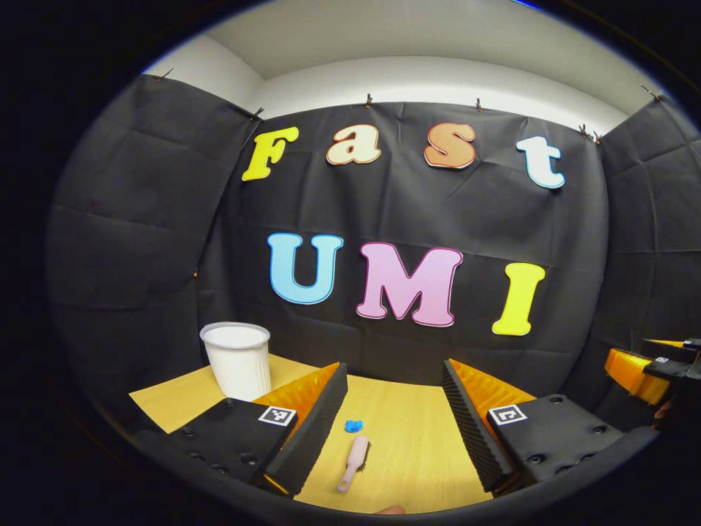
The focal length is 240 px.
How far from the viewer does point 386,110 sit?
34.00 inches

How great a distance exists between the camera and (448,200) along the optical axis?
0.77 m

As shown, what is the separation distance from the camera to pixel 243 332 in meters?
0.70

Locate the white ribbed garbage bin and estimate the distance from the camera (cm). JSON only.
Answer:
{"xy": [237, 359], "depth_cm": 56.0}

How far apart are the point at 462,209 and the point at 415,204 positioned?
6.79 inches

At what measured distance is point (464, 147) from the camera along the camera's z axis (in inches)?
29.36

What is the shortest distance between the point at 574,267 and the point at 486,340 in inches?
18.07

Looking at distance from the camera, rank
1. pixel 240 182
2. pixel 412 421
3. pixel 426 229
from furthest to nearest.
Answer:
1. pixel 240 182
2. pixel 426 229
3. pixel 412 421

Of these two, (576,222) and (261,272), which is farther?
(261,272)

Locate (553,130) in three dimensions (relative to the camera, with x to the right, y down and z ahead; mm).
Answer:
(840, -686, 558)

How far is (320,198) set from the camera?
0.95 meters

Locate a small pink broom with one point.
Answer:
[353, 462]

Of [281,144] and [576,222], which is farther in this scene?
[281,144]

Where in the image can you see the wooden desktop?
[407, 446]

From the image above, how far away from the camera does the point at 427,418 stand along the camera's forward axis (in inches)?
21.61

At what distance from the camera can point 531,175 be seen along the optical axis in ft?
2.07

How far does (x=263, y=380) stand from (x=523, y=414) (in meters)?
0.76

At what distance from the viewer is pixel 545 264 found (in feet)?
2.02

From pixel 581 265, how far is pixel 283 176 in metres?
1.32

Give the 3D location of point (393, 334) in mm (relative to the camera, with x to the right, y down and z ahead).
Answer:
(158, 307, 836)
